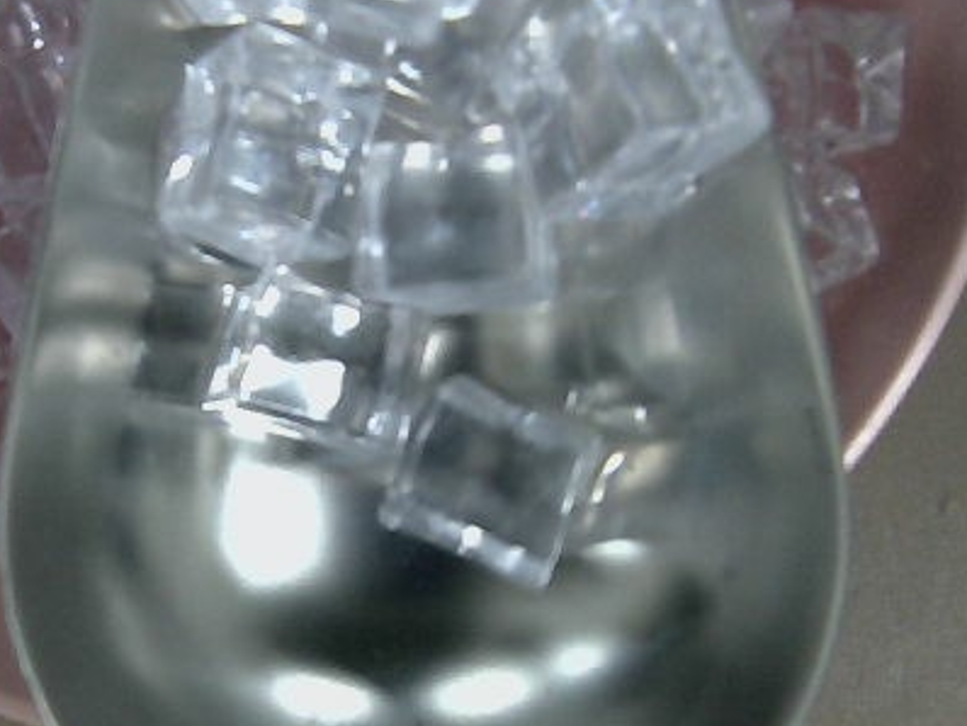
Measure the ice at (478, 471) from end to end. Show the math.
Real span ≈ 2.3 cm
Edges: (409, 442), (575, 513)
Apparent span = √((575 - 409)² + (513 - 442)²) = 181 px
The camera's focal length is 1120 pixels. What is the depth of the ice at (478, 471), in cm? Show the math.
Distance from the camera = focal length × real span / apparent span = 1120 × 2.3 / 181 = 14.2 cm
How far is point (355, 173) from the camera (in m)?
0.145
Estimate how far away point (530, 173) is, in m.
0.143
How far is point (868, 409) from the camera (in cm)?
16.1
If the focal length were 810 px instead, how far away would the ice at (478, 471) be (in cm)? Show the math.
Distance from the camera = focal length × real span / apparent span = 810 × 2.3 / 181 = 10.3 cm
